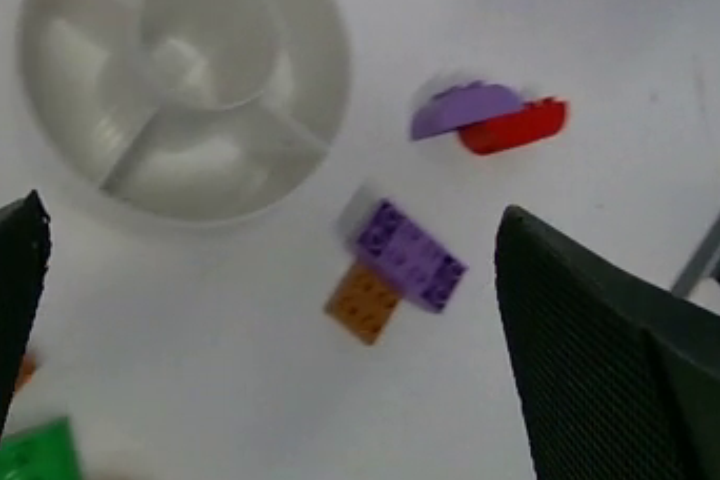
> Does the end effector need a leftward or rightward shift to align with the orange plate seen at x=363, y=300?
Going by the photo, right.
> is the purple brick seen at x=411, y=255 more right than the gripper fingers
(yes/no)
Yes
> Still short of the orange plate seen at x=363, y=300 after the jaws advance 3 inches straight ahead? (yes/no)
Yes
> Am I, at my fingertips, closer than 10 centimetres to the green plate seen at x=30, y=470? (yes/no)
No
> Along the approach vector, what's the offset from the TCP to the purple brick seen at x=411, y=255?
0.145 metres.
